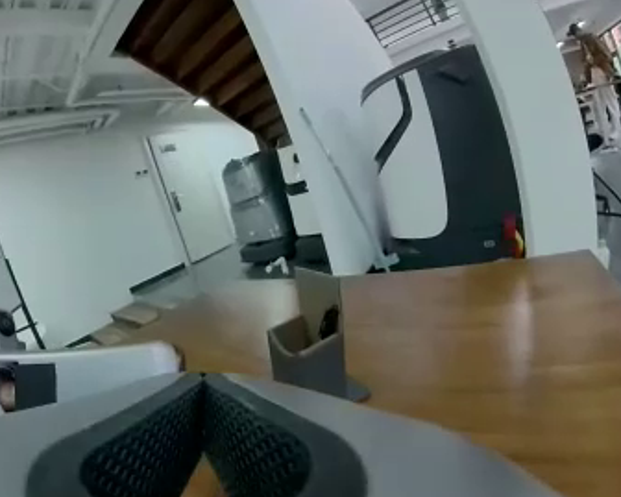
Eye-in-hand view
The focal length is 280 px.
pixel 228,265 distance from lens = 316 cm
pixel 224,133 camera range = 432 cm
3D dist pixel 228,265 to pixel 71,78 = 271 cm
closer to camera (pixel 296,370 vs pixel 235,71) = pixel 296,370
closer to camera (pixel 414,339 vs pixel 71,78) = pixel 414,339
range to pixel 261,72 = 231 cm
